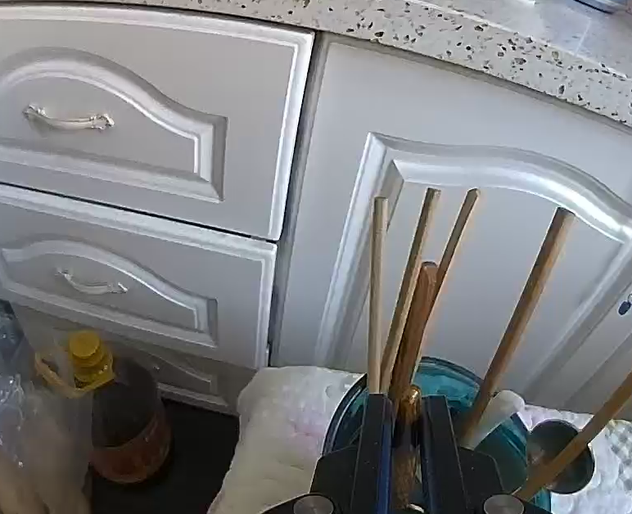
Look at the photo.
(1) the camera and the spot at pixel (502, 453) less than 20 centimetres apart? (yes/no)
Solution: No.
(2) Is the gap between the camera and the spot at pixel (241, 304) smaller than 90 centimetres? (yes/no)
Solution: Yes.
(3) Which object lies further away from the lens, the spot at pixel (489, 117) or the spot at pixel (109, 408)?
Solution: The spot at pixel (109, 408).
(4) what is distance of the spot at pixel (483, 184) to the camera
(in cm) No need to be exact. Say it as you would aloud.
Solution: Forty-five centimetres.
